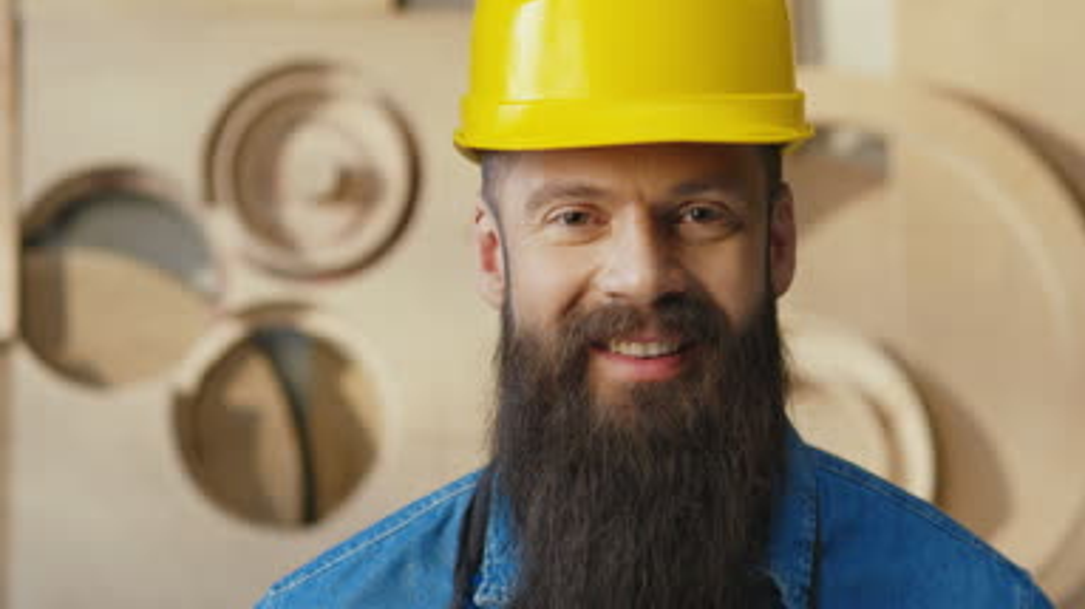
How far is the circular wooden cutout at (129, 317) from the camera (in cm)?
205.7
